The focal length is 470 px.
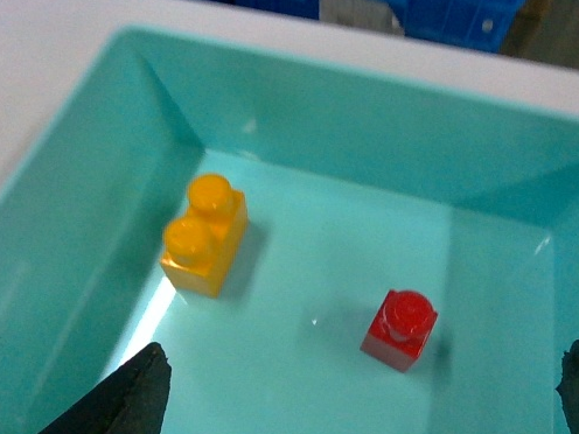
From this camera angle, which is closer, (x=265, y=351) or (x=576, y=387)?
(x=576, y=387)

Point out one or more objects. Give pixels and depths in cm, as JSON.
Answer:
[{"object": "red block", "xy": [399, 327], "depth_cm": 23.9}]

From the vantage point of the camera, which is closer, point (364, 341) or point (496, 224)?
point (364, 341)

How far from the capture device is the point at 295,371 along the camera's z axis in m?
0.280

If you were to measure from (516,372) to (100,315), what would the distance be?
26.1 centimetres

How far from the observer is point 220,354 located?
0.940 ft

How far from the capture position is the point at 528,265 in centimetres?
31.1

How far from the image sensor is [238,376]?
280 mm

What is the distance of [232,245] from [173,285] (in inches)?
1.77

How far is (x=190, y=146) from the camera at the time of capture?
362 millimetres

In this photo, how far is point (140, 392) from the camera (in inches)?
3.30

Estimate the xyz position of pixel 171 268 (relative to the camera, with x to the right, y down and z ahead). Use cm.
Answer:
(-6.9, 3.1, 27.9)

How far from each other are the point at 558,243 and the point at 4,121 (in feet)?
1.384

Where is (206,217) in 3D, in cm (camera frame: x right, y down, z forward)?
(-4.9, 0.1, 28.2)

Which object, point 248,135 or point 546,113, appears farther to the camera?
point 248,135

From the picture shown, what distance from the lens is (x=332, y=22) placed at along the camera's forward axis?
1.736 feet

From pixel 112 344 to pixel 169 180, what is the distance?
0.121 m

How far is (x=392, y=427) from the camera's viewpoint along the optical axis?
10.32 inches
